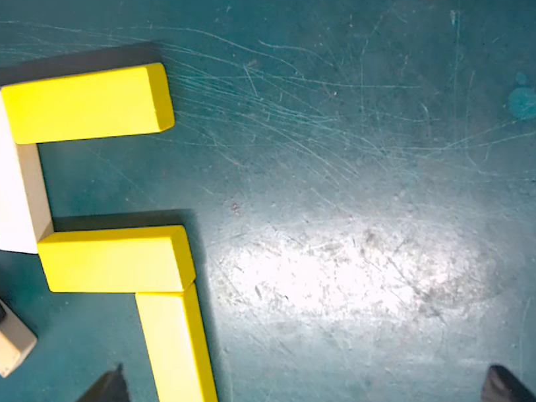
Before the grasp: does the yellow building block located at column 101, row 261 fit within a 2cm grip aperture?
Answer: no
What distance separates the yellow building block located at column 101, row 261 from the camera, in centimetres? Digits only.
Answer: 23.7
